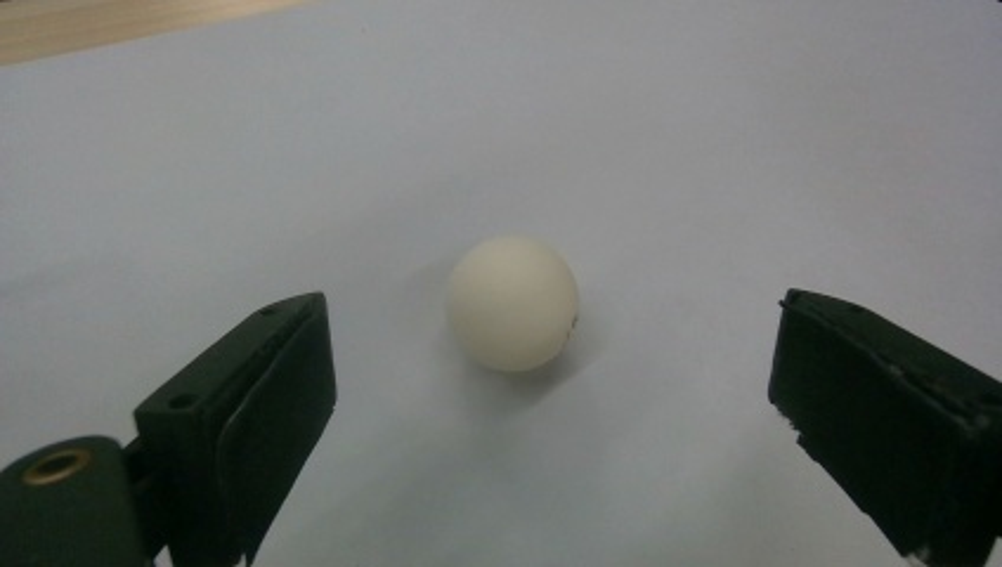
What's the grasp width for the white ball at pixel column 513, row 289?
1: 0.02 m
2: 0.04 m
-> 2
